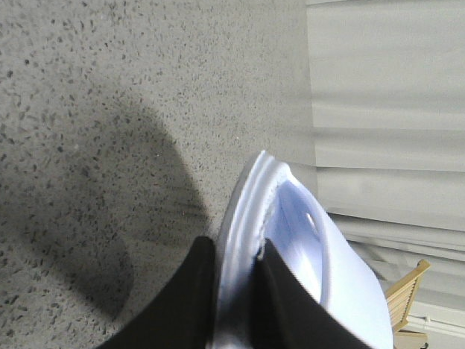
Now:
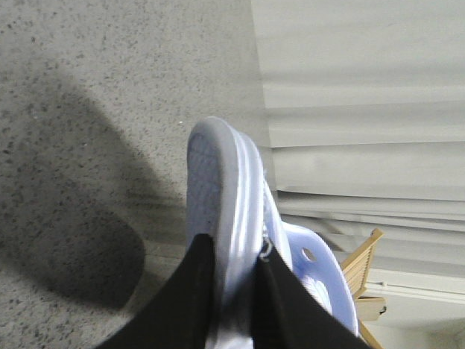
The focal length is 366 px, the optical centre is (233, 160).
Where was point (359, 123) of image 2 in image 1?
[411, 147]
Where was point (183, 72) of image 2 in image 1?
[243, 90]
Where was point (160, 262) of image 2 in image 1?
hidden
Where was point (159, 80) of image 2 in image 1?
[222, 97]
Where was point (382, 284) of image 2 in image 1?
[425, 319]
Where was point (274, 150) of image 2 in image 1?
[319, 169]
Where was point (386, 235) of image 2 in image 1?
[433, 267]
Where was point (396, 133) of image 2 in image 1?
[452, 160]
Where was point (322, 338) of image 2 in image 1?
on the gripper
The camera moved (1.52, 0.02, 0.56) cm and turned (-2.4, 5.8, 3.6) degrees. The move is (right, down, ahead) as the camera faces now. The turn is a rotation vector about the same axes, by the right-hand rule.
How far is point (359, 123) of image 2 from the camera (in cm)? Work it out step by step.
Match in image 1: (411, 147)
Lens distortion: small
Corrected for the turn = (411, 147) rotated by (2.4, -5.8, -3.6) degrees = (366, 123)
Disparity in x = 366 - 359 = 7 px, too small to triangulate
Depth by eye ~ 74.8 cm
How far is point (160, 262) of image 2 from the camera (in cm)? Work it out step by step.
Match in image 1: hidden, so can't triangulate
Depth by eye ~ 30.7 cm
